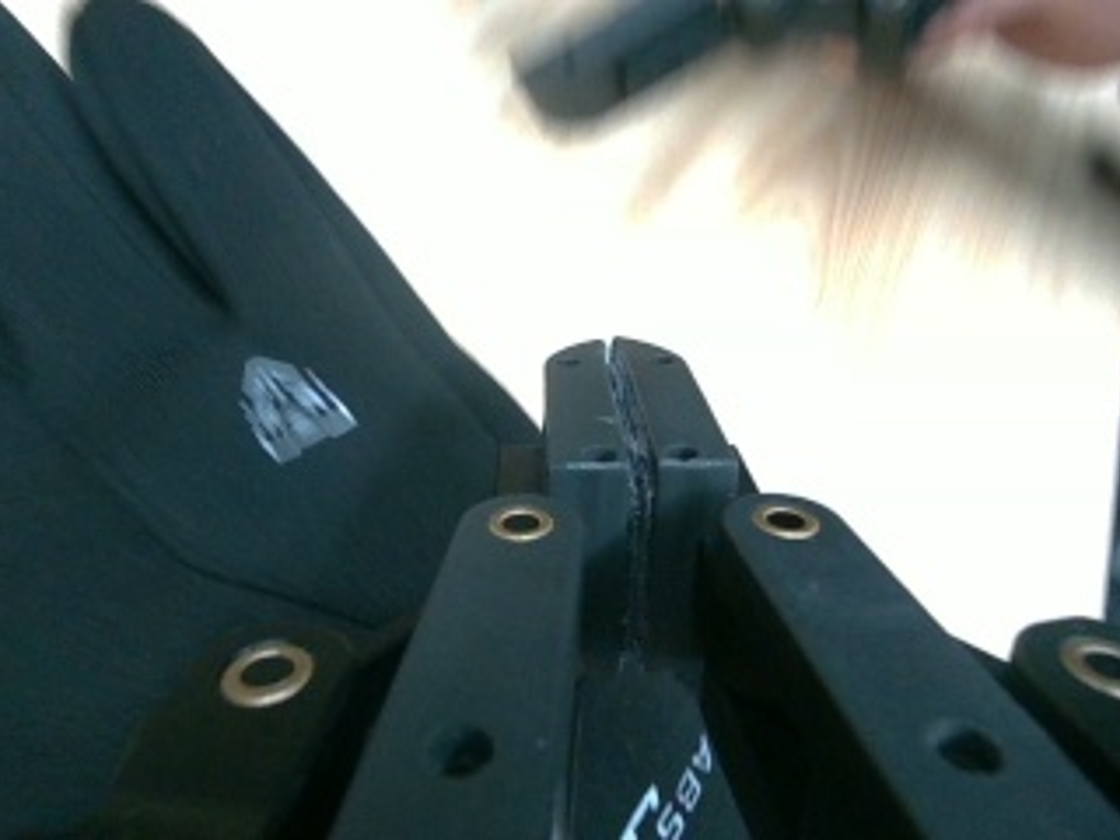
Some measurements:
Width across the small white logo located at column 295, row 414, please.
approx. 1.4 centimetres
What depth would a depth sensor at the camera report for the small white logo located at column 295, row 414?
approx. 13.8 centimetres
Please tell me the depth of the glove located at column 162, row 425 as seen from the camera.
approx. 12.9 centimetres
